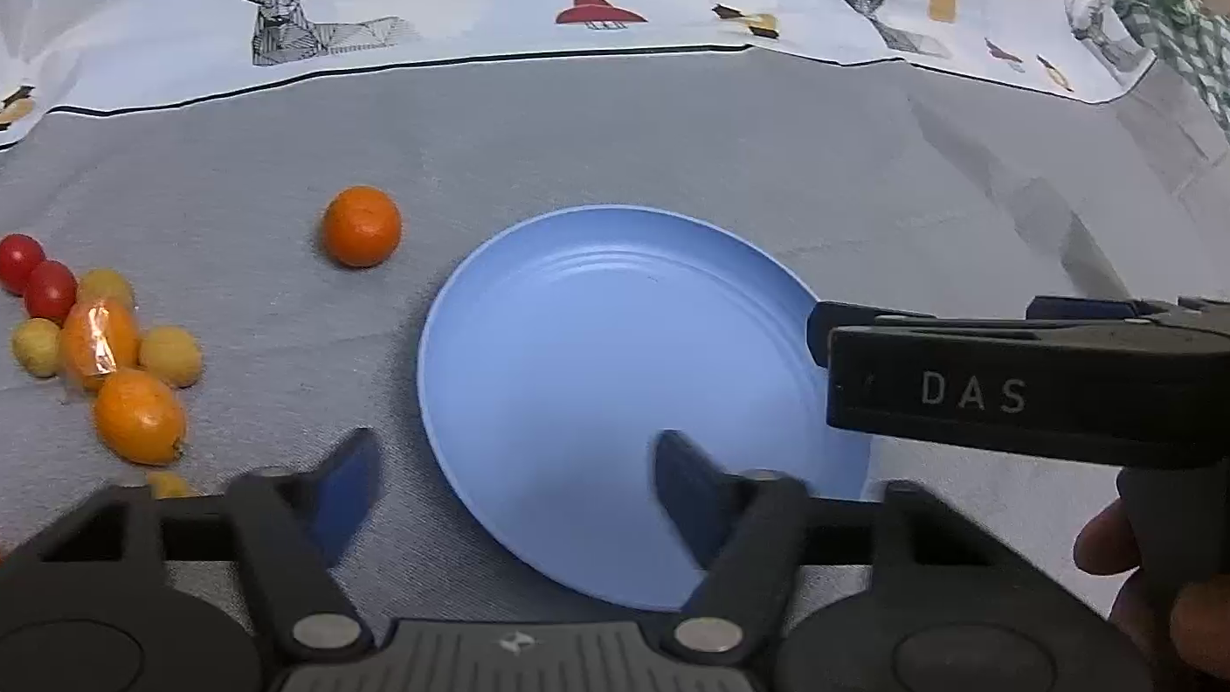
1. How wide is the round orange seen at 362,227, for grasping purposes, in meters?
0.040
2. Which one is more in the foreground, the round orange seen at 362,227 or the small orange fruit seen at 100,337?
small orange fruit
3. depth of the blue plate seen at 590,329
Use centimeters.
30.6
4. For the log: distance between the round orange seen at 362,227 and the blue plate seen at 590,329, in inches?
4.7
